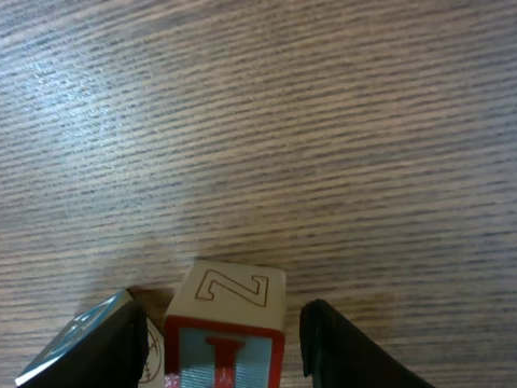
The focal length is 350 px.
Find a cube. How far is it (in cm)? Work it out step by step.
Pixel: (224, 324)
Edges: (165, 323), (283, 323)
Size in pixels = 283 − 165 = 118 px
Real size ≈ 2.9 cm
Distance from the camera = focal length × real size / size in pixels = 350 × 2.9 / 118 = 8.6 cm
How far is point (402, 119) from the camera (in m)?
0.09
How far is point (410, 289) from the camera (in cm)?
10.6
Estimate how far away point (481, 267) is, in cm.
10.1
